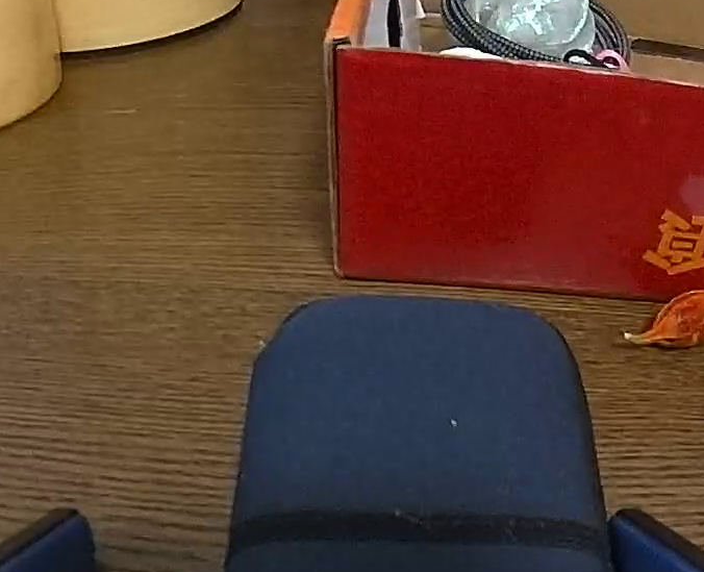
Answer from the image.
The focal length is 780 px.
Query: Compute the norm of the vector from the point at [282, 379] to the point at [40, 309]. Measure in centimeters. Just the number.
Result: 9.4
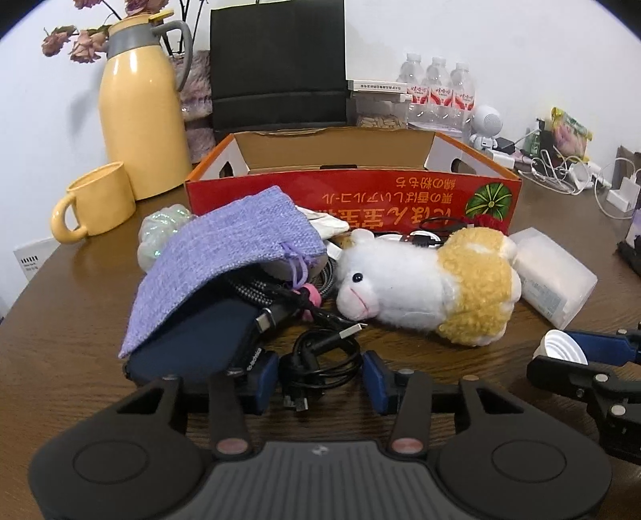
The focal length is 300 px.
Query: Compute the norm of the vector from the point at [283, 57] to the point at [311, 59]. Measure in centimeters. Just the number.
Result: 5.1
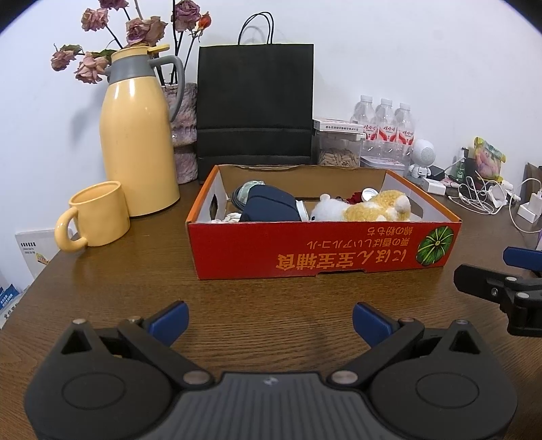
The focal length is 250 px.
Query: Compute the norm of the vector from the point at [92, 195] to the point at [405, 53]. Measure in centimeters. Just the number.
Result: 84.1
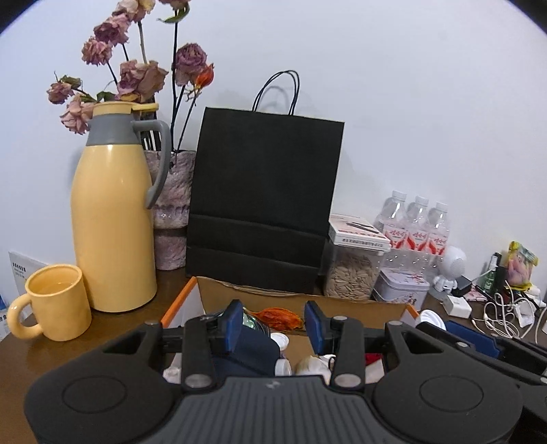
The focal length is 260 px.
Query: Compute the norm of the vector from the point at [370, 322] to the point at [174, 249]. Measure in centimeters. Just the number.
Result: 38.7
